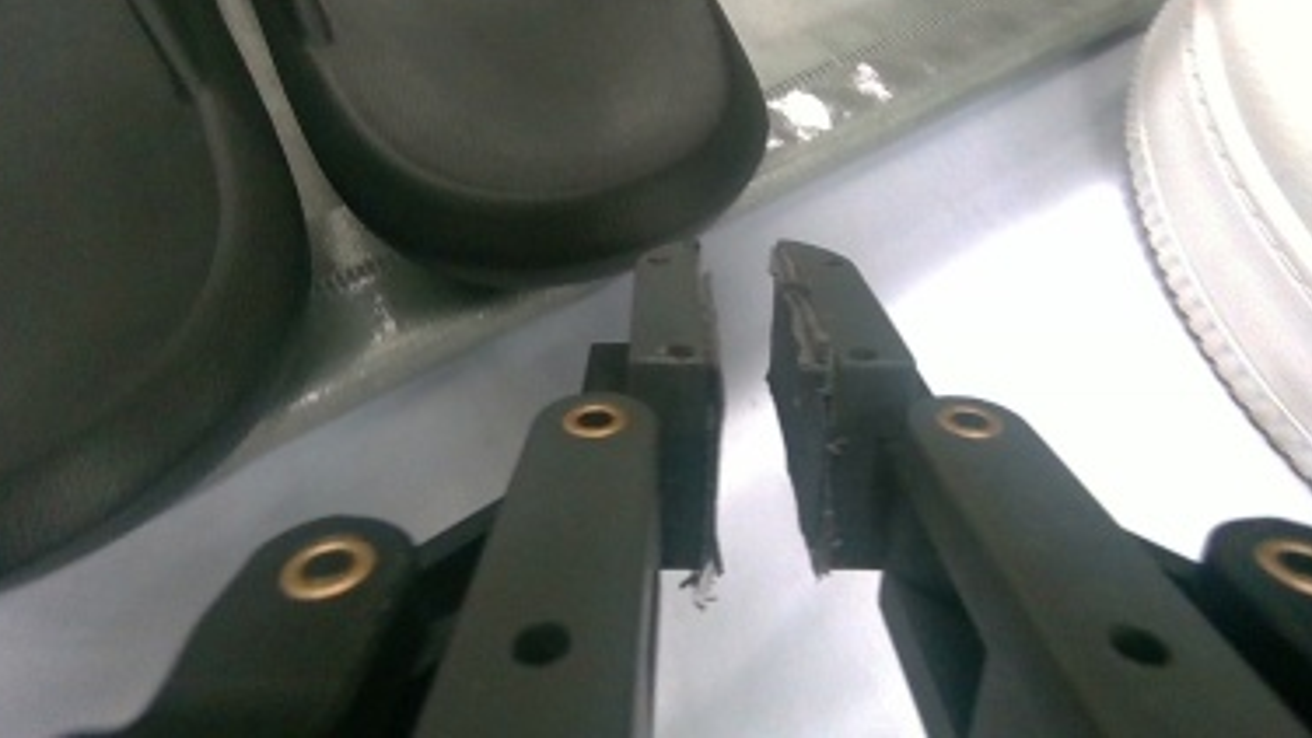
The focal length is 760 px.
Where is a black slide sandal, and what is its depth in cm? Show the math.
Location: (512, 57)
Edges: (288, 92), (757, 92)
Size in the image = 757 - 288 = 469 px
Physical size: about 8.9 cm
Depth = focal length * physical size / size in the image = 760 * 8.9 / 469 = 14.4 cm
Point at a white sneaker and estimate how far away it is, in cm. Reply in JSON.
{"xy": [1278, 117], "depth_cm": 14.1}
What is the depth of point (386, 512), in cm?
13.0
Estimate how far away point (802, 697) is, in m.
0.12
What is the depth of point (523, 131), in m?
0.13
